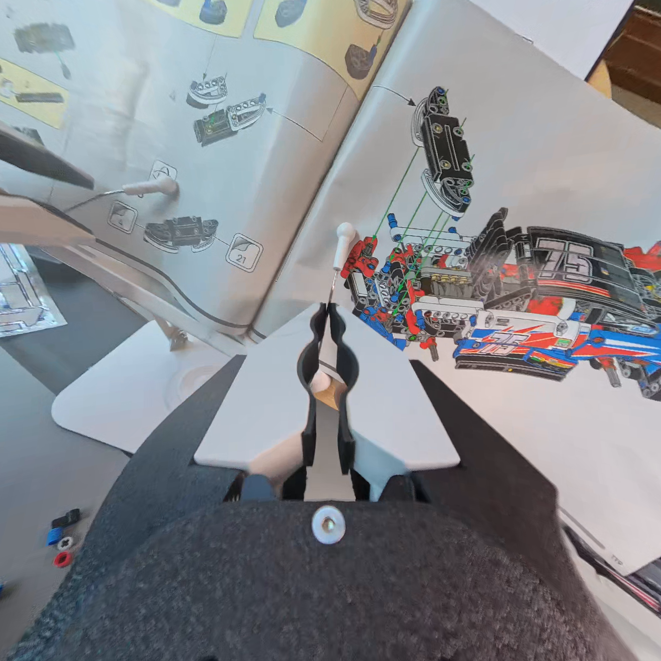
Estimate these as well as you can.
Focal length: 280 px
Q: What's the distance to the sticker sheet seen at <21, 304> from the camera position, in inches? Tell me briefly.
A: Measured from the camera, the sticker sheet seen at <21, 304> is 11.9in away.
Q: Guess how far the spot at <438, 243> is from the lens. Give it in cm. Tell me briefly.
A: The distance between the lens and the spot at <438, 243> is 14.9cm.
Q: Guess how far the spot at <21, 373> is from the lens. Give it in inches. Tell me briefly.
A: From where the picture was taken, the spot at <21, 373> is about 10.4in away.
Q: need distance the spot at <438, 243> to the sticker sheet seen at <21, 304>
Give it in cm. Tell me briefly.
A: As the crow flies, the spot at <438, 243> to the sticker sheet seen at <21, 304> is 42.5cm.
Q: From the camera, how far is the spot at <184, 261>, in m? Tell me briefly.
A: Measured from the camera, the spot at <184, 261> is 0.159m away.
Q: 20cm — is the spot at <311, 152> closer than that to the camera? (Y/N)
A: Y.
